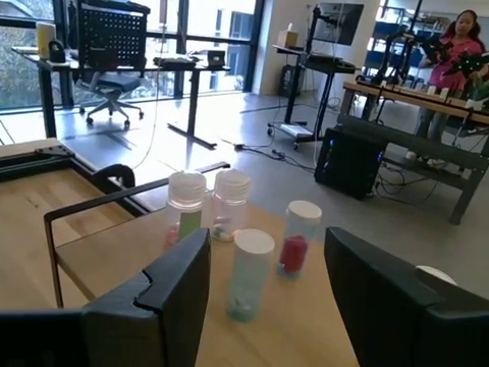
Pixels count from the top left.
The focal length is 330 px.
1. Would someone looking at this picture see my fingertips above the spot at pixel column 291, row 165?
No.
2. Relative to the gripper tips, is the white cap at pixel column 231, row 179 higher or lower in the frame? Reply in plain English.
The white cap at pixel column 231, row 179 is higher in the frame.
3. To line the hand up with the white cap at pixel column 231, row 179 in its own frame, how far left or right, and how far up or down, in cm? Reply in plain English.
The in-plane displacement from the gripper axis to the white cap at pixel column 231, row 179 amounts to 2.0cm left and 4.5cm down.
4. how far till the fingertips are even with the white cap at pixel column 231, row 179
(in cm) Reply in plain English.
About 17.9cm.
